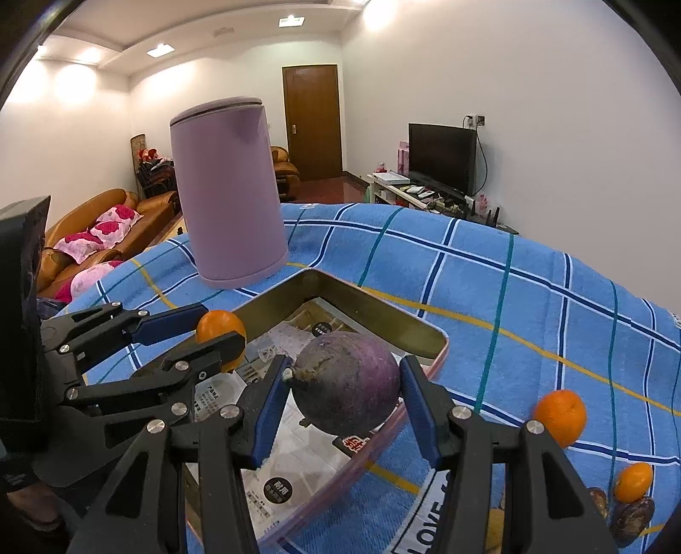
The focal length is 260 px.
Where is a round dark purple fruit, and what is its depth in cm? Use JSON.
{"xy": [347, 394], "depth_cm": 9.4}
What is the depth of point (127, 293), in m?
0.286
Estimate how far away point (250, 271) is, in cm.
30.9
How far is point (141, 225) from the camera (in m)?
1.940
